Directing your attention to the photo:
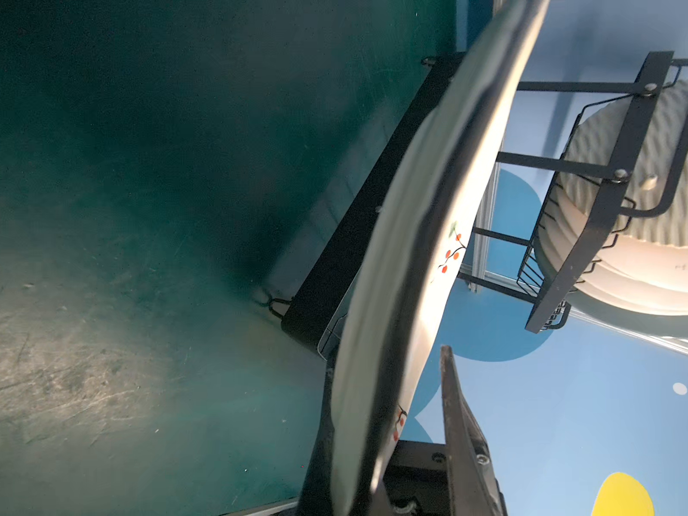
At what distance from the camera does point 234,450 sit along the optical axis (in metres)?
0.329

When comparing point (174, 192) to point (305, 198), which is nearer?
point (174, 192)

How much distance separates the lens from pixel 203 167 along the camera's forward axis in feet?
0.695

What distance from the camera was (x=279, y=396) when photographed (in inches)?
14.57

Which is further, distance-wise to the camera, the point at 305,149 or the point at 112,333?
the point at 305,149

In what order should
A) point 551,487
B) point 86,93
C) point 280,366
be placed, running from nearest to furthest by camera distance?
1. point 86,93
2. point 280,366
3. point 551,487

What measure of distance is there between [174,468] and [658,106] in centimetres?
54.3

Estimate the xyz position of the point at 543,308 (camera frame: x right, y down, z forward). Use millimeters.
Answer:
(251, 61, 365)

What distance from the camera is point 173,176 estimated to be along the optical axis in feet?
0.645

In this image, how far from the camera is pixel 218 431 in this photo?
29.7 centimetres

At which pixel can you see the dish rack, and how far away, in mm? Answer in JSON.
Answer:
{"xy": [629, 179], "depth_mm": 248}

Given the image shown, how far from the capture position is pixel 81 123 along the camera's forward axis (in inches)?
6.08

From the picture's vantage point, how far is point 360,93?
328mm

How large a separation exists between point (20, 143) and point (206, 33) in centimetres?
11.6

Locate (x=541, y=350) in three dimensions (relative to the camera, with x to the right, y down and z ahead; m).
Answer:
(0.543, 0.240, 0.789)

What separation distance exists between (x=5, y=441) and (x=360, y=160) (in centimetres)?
36.6

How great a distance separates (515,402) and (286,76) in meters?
0.869

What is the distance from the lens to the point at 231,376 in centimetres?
29.1
